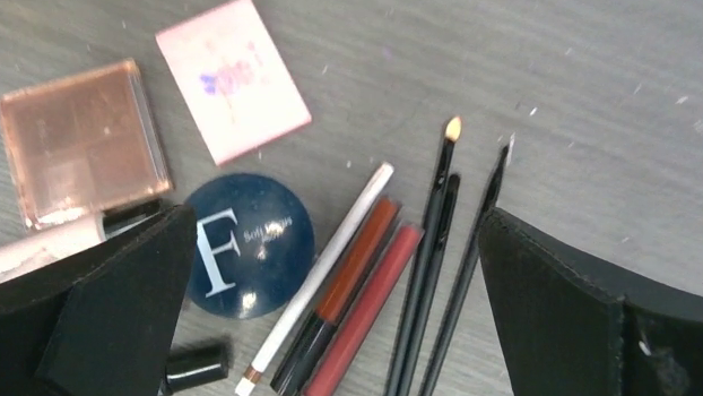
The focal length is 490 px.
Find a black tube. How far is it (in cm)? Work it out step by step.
Location: (192, 366)
Opposite edges: (186, 352), (197, 386)
Apparent span = sqrt((197 - 186)^2 + (386 - 352)^2) = 36 px
Physical span ≈ 1.5 cm
Depth = focal length * physical span / apparent span = 490 * 1.5 / 36 = 20.4 cm
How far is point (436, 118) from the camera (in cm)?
25.6
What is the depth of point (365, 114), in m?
0.25
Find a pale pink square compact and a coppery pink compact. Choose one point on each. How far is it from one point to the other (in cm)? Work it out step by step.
Pale pink square compact: at (232, 75), depth ≈ 24.0 cm
Coppery pink compact: at (81, 141), depth ≈ 23.3 cm
Offset across the image ≈ 7.8 cm
Depth offset = 24.0 - 23.3 = 0.7 cm
Total distance = sqrt(offset across the image^2 + depth offset^2) = sqrt(7.8^2 + 0.7^2) = 7.8 cm
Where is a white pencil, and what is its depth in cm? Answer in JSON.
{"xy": [317, 277], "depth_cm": 23.3}
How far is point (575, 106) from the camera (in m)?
0.26
